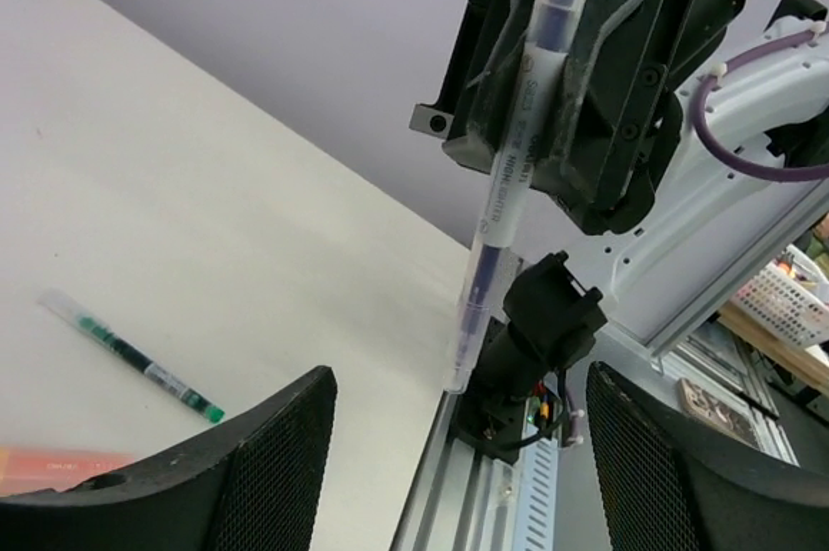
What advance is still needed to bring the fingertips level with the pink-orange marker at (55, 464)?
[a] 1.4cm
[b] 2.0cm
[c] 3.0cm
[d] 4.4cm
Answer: d
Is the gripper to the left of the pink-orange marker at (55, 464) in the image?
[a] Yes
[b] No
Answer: b
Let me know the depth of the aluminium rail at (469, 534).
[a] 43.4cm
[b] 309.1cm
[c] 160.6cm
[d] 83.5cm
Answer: a
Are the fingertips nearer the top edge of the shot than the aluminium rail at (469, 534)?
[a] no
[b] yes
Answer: b
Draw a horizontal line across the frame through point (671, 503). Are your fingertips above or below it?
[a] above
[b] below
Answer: a
